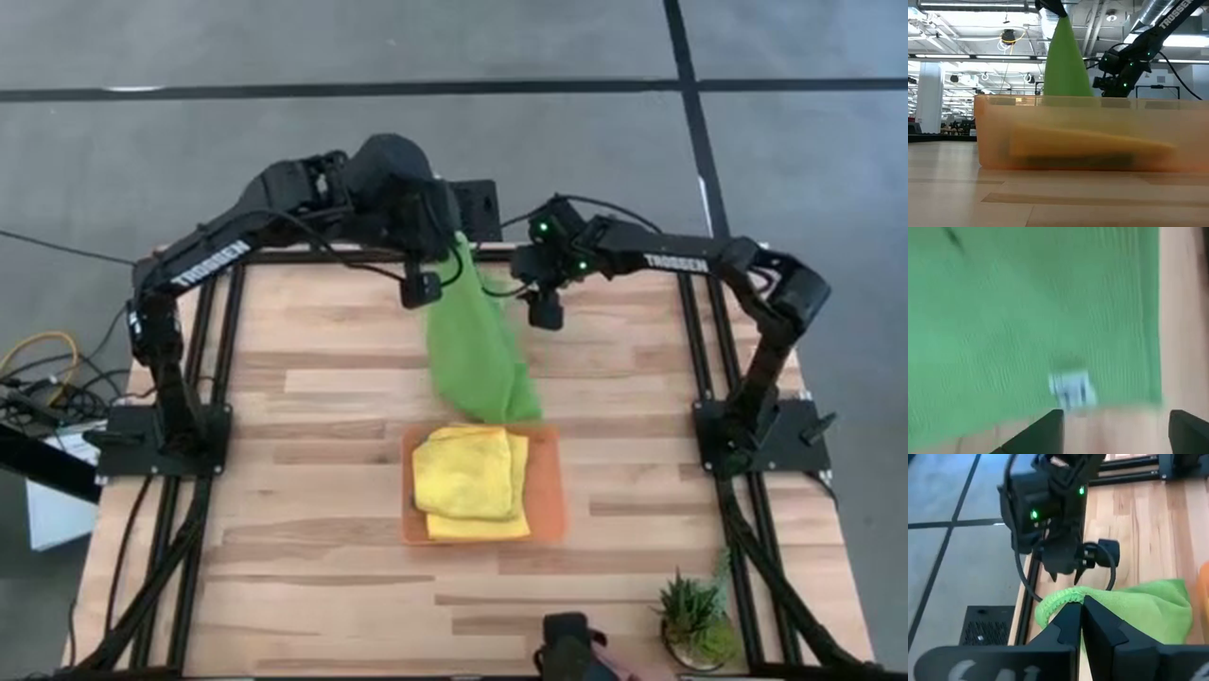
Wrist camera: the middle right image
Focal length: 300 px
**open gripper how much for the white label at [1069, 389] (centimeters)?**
2.5 cm.

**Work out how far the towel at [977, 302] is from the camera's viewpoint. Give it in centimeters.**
17.6 cm.

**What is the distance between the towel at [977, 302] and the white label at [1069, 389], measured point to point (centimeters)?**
7.4 cm.

